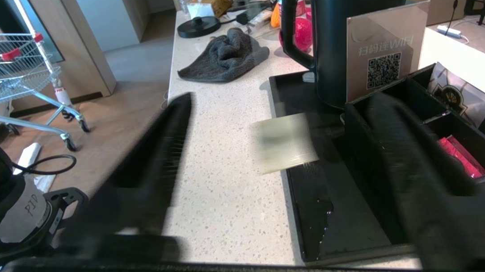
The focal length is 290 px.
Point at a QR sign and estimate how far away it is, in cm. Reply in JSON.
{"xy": [383, 66], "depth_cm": 39.2}
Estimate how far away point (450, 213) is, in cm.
6.9
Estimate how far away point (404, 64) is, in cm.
39.7
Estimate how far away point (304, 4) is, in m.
0.706
